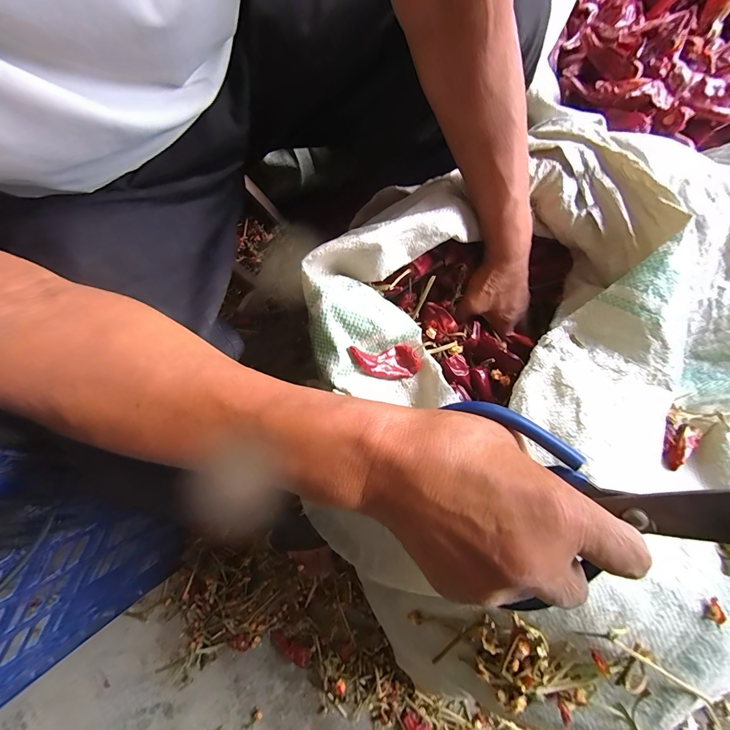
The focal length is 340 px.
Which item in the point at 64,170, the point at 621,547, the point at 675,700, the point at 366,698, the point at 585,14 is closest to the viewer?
the point at 621,547

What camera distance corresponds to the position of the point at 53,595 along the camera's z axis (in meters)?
0.345

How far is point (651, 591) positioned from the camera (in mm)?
273

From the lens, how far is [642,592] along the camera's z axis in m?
0.272

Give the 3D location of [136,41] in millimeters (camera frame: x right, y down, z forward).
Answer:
(-122, -173, 179)

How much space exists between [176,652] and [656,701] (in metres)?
0.713

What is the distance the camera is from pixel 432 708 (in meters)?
0.580

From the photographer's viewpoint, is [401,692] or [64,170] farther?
[401,692]

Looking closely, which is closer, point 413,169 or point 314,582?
point 413,169

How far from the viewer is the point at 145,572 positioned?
0.506 meters

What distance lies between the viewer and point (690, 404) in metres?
0.406

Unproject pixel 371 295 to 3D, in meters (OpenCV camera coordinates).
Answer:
(0.007, -0.071, 0.340)

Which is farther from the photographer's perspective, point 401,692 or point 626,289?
point 401,692

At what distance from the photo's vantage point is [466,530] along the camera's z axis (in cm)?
15.1

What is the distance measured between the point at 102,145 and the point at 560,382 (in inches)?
14.76

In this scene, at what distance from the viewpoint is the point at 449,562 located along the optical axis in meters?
0.160

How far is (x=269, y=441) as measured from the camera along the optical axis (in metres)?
0.168

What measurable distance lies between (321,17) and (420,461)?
0.387 m

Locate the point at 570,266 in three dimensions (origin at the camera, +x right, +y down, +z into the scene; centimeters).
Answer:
(26.2, -12.5, 42.9)

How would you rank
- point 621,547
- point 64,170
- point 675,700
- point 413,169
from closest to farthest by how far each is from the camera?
point 621,547 < point 64,170 < point 675,700 < point 413,169

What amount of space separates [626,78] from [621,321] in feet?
1.051

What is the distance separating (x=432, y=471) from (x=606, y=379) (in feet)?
0.779

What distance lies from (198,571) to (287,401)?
619 mm
